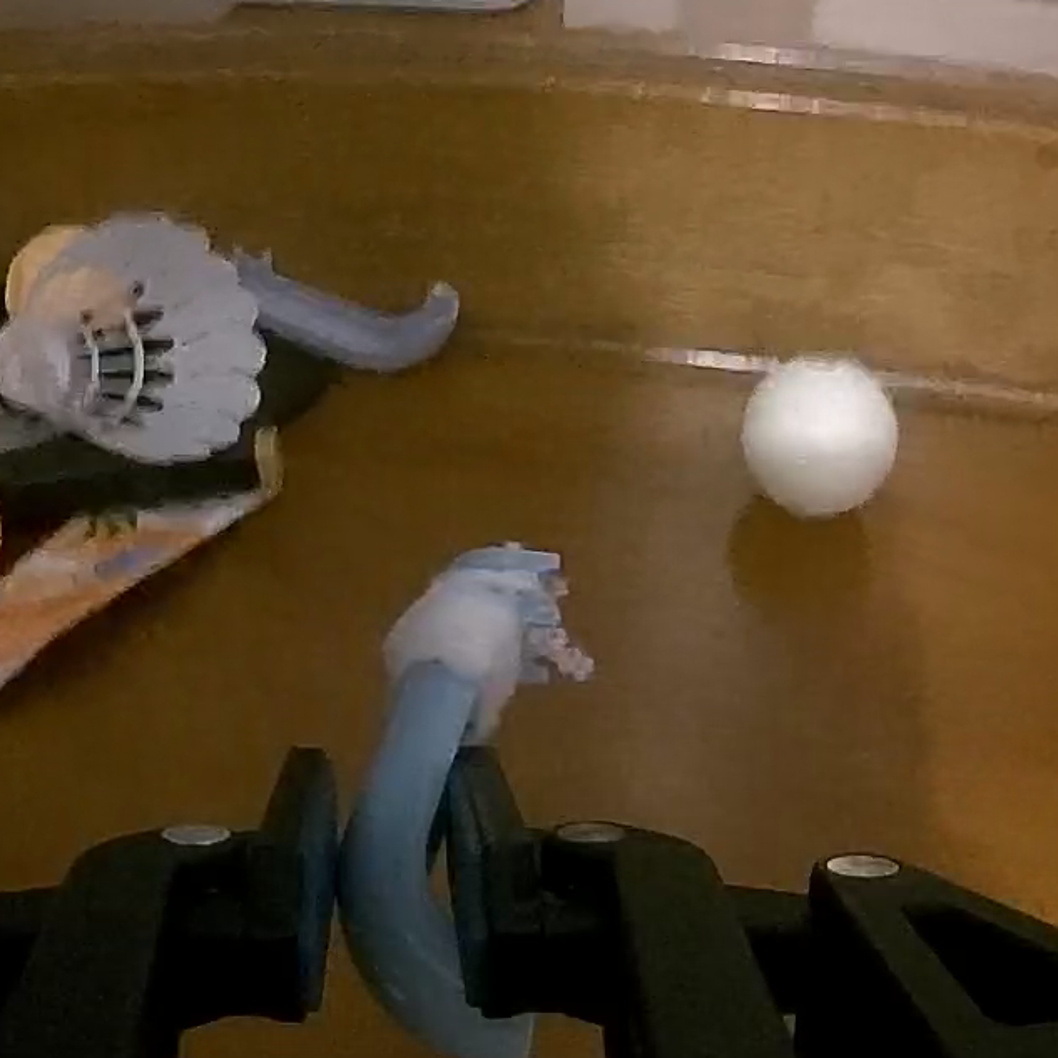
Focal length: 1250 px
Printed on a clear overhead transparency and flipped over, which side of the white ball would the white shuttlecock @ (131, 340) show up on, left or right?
right
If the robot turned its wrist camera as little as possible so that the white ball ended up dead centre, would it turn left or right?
right
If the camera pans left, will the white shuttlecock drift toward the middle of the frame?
yes
